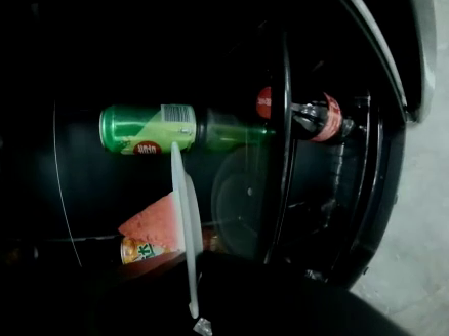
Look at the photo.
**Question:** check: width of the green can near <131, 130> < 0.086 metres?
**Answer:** yes

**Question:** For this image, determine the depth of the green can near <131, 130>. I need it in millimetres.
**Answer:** 159

